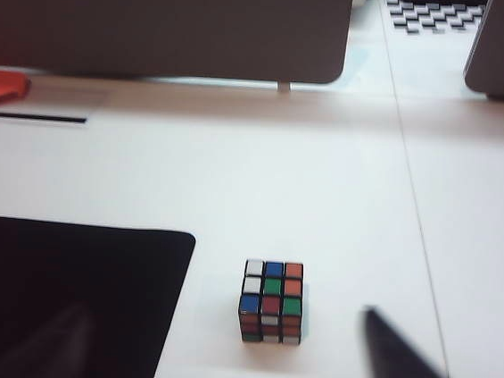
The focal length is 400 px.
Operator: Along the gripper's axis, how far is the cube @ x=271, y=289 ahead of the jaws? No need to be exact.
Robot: 8 inches.
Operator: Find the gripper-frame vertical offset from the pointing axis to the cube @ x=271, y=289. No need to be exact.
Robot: Down: 9 inches.
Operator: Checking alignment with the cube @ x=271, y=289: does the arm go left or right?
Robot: Right.
